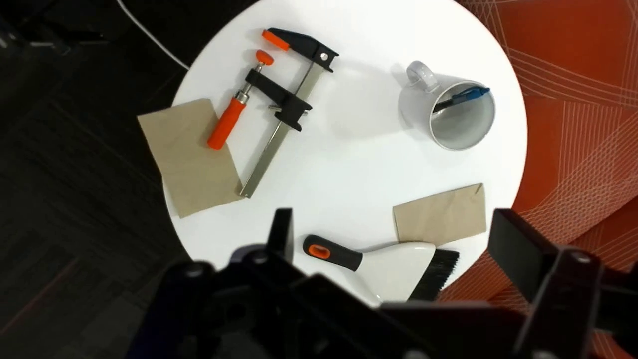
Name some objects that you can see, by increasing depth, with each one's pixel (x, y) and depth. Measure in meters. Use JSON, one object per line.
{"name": "blue pen", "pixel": [474, 92], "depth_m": 0.448}
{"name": "white mug", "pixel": [460, 126], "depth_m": 0.509}
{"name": "brown paper napkin", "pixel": [197, 177], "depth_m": 0.555}
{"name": "brown paper napkin", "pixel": [439, 219], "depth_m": 0.644}
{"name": "white brush", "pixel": [404, 271], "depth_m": 0.660}

